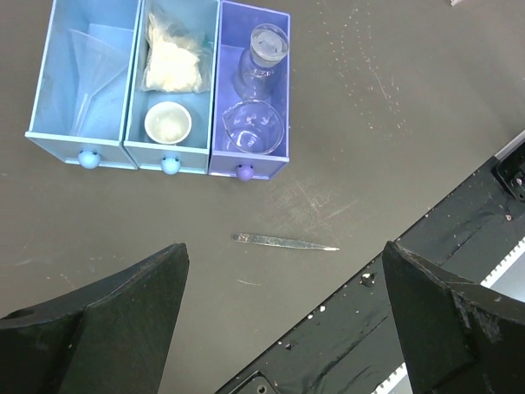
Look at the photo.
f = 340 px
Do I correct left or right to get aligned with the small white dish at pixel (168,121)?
The small white dish at pixel (168,121)? left.
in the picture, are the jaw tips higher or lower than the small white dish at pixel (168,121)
The jaw tips are lower in the picture.
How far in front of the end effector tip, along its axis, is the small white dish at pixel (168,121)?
20.8 cm from the fingertips.
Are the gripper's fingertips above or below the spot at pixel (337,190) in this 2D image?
The gripper's fingertips appear below the spot at pixel (337,190) in the 2D image.
